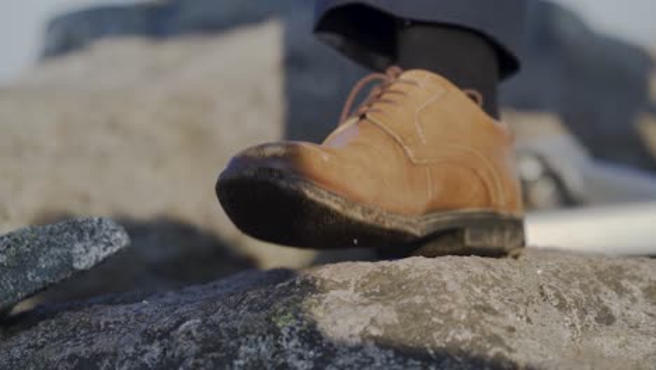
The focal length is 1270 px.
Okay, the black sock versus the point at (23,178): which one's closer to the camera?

The black sock.

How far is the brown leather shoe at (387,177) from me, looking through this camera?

Around 42.2 in.

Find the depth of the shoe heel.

Around 44.7 in.

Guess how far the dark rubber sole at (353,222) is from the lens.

Around 40.5 in.

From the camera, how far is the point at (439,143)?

Around 44.0 in.

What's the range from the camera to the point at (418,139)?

Around 43.5 in.

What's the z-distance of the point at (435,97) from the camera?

Around 44.4 in.

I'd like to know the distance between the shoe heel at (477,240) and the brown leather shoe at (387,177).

Around 4.7 in.

